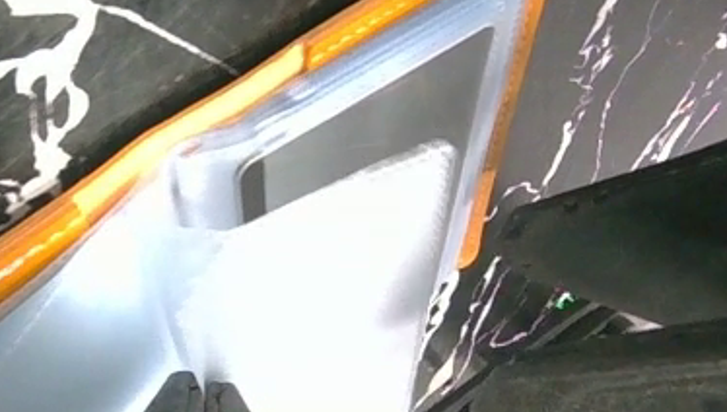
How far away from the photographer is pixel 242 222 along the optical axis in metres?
0.14

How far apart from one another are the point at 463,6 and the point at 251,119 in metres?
0.04

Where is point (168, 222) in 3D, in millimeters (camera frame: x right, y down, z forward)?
(-30, 2, 127)

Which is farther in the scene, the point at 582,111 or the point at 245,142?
the point at 582,111

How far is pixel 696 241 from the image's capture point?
7.17 inches

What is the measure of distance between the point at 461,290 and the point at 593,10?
0.316ft

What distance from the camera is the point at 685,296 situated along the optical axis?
187 millimetres

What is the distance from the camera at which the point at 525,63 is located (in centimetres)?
20.3

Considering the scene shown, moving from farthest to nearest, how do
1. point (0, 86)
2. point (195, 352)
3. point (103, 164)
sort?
point (195, 352), point (103, 164), point (0, 86)

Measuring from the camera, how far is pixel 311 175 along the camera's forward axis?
142 millimetres

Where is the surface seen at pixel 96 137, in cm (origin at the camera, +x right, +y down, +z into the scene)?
(-3.7, -1.0, 11.5)

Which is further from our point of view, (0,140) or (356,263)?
(356,263)

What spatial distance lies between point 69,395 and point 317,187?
54mm

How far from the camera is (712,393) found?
136mm

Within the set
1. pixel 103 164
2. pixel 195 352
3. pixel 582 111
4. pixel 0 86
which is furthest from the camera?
pixel 582 111

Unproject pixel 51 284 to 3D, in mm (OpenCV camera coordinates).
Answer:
(-45, 11, 116)

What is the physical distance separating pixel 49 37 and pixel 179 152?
0.03 metres

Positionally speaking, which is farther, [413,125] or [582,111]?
[582,111]

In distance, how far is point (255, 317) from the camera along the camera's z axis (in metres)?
0.15

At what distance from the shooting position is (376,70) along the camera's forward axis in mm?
140

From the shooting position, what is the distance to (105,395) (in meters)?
0.14

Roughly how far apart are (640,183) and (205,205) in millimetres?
94

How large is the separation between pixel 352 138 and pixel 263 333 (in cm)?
4.1
